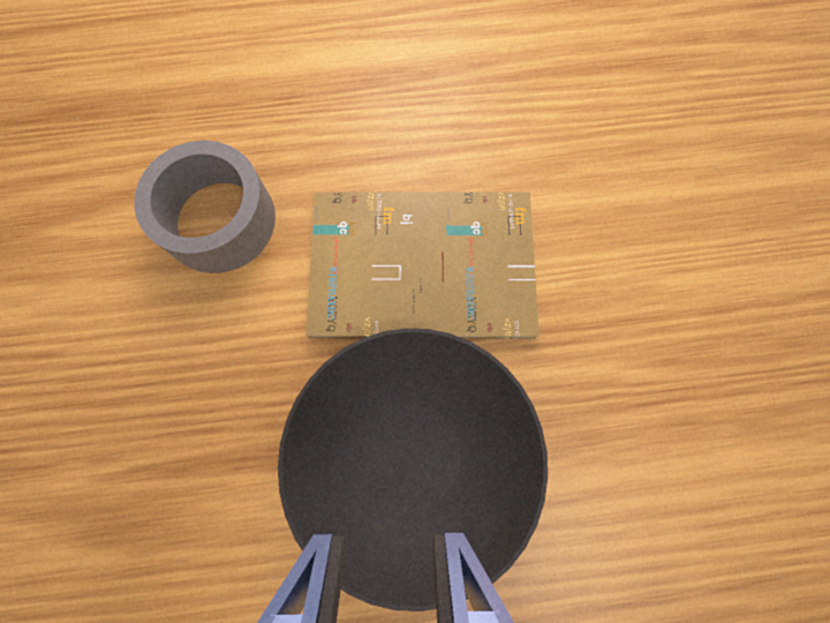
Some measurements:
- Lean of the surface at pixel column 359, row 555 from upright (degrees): 35°
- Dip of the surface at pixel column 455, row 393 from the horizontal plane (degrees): 38°
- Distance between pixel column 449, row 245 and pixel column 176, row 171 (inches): 9.5 in
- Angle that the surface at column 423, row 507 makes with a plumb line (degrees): 83°
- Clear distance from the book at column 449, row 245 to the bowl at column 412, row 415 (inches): 1.0 in
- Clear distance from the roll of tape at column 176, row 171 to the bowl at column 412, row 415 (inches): 5.1 in
